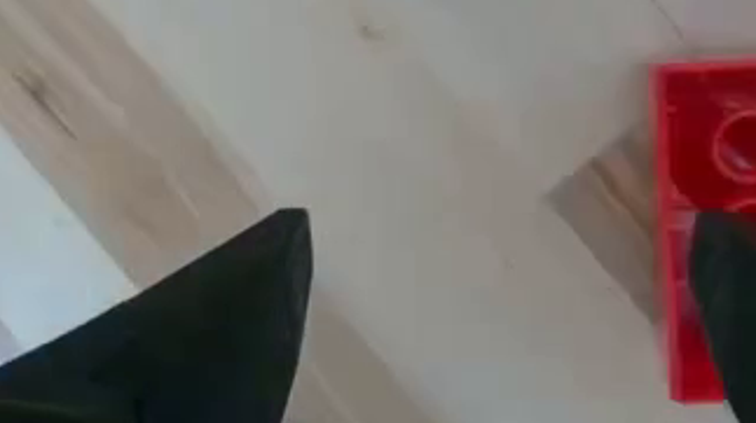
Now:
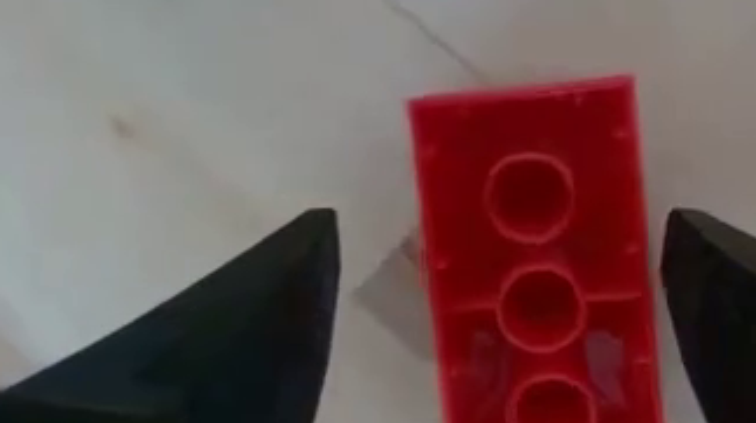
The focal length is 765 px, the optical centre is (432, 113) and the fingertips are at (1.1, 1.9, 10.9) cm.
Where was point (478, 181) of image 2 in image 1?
[709, 131]
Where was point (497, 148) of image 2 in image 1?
[727, 106]
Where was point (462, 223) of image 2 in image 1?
[692, 164]
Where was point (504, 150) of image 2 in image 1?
[732, 108]
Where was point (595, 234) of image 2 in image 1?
out of view
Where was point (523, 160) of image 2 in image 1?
[747, 116]
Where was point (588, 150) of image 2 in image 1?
out of view
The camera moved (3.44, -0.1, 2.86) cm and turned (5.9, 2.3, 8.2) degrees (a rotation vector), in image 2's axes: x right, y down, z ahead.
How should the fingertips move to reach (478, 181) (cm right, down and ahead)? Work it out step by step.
Same point in image 1: (709, 131)
Lens distortion: small
Without the rotation = (709, 131) rotated by (-5.9, -2.3, -8.2) degrees = (681, 172)
Disparity in x = 681 - 478 = 203 px
Pixels from centre = 681 - 432 = 249 px
Depth = (focal length * move right - pixels from centre * move ahead) / disparity = (765 * 3.44 - 249 * 2.86) / 203 = (2631.6 - 712.14) / 203 = 1919.46 / 203 = 9.5 cm
Right of the camera = (x - centre x) * depth / focal length = (478 - 432) * 9.5 / 765 = 0.6 cm
Down from the camera = (y - centre y) * depth / focal length = (181 - 113) * 9.5 / 765 = 0.8 cm
From the fingertips = (right, down, depth) - fingertips = (0.6, 0.8, 9.5) - (1.1, 1.9, 10.9) = (-0.5, -1.1, -1.4) cm
Between the fingers? maybe
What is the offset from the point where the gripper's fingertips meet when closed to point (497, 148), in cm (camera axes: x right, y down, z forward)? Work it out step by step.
Same point in image 1: (727, 106)
Lens distortion: small
Without the rotation = (727, 106) rotated by (-5.9, -2.3, -8.2) degrees = (694, 145)
Disparity in x = 694 - 497 = 197 px
Pixels from centre = 694 - 432 = 262 px
Depth = (focal length * move right - pixels from centre * move ahead) / disparity = (765 * 3.44 - 262 * 2.86) / 197 = (2631.6 - 749.32) / 197 = 1882.28 / 197 = 9.6 cm
Right of the camera = (x - centre x) * depth / focal length = (497 - 432) * 9.6 / 765 = 0.8 cm
Down from the camera = (y - centre y) * depth / focal length = (148 - 113) * 9.6 / 765 = 0.4 cm
From the fingertips = (right, down, depth) - fingertips = (0.8, 0.4, 9.6) - (1.1, 1.9, 10.9) = (-0.3, -1.5, -1.3) cm
Between the fingers? no
